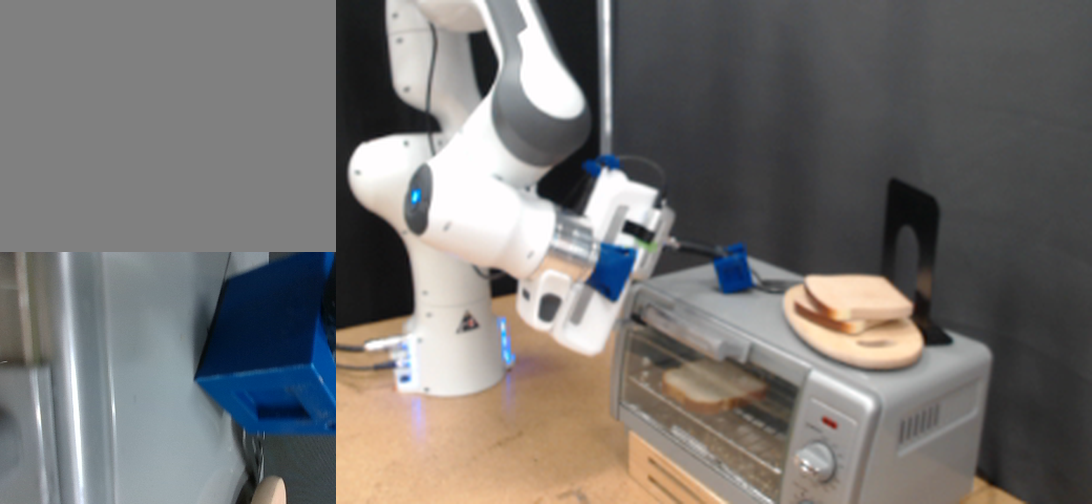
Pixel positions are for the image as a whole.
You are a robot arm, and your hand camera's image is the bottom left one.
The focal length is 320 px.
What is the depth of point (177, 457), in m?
0.105
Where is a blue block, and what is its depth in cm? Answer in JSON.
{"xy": [278, 341], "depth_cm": 9.6}
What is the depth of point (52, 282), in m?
0.061
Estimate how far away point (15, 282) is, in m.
0.061
